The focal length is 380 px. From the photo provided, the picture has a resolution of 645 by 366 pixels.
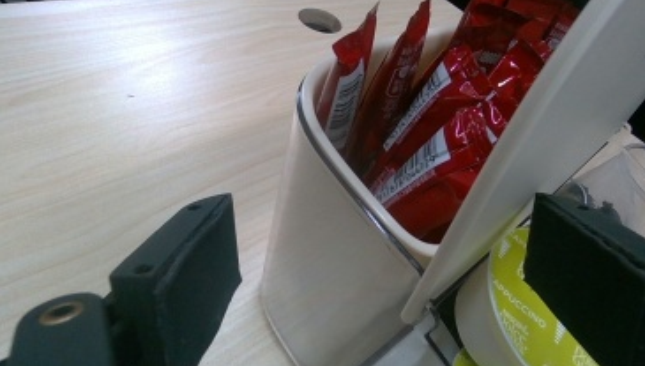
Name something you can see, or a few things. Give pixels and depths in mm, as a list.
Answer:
- yellow capsule (532, 331): 105 mm

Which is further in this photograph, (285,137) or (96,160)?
(285,137)

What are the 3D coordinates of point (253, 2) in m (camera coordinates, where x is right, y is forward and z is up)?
(-0.072, 0.410, 0.190)

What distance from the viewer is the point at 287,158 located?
13.6cm

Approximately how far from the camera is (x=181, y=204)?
23.9 cm

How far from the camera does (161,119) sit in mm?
277

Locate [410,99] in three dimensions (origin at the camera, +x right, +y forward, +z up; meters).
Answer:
(0.033, 0.140, 0.031)

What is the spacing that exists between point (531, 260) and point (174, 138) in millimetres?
244

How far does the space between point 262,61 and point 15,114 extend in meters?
0.184

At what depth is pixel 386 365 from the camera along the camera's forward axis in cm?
14.2

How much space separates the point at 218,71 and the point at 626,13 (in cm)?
31.5

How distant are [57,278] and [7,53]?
0.606 ft

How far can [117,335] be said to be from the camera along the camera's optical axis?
0.060 metres

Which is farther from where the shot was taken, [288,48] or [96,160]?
[288,48]

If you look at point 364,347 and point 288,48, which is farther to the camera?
point 288,48

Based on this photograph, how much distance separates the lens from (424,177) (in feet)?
0.354

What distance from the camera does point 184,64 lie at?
1.050 ft

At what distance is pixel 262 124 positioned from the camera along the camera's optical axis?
299 millimetres
